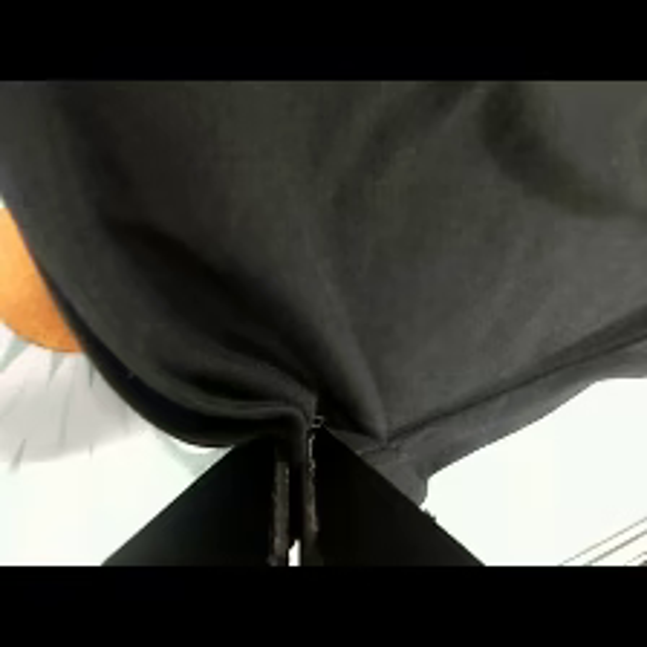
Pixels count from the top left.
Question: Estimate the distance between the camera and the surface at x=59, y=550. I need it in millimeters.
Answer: 146

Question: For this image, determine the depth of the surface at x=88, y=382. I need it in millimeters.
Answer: 130

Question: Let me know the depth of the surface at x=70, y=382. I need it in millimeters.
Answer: 128

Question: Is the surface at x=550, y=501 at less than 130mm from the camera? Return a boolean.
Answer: False

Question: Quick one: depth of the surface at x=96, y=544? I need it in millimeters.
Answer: 152

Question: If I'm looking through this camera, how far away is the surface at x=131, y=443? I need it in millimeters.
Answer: 145

